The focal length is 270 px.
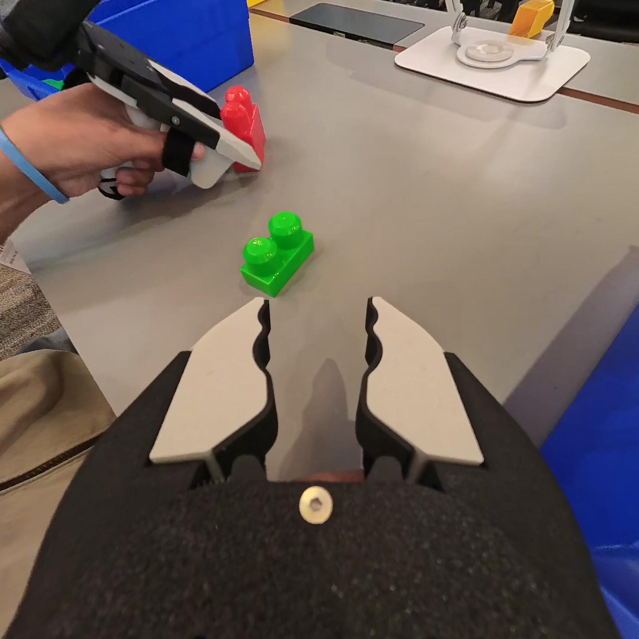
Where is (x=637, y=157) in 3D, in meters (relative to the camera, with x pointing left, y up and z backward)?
(-0.320, 0.163, -0.270)

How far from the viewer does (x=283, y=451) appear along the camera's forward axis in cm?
17.0

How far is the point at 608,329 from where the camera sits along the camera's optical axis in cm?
19.1

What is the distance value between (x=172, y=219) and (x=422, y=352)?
0.294 meters

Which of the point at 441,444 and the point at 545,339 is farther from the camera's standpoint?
the point at 545,339

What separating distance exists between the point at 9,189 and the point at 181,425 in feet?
0.959

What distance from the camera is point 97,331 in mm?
224

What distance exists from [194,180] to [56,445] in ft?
0.864

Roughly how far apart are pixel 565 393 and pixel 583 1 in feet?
5.879

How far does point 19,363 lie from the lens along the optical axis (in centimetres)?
26.6

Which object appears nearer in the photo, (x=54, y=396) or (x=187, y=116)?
(x=187, y=116)

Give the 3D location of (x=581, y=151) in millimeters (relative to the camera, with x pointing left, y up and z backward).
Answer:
(-275, 176, -281)

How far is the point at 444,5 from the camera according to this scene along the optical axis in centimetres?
210.0

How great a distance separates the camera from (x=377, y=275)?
0.229 m

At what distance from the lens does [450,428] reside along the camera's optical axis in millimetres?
67

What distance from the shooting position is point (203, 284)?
0.785ft

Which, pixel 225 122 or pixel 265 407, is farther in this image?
pixel 225 122

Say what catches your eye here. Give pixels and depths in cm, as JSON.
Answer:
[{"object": "green two-stud block", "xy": [276, 254], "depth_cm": 20.4}, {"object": "blue bin", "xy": [186, 38], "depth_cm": 35.0}, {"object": "red blocks", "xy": [247, 124], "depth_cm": 27.6}, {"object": "dark flat panel", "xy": [356, 22], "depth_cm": 49.9}, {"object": "board", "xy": [506, 83], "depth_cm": 34.9}]
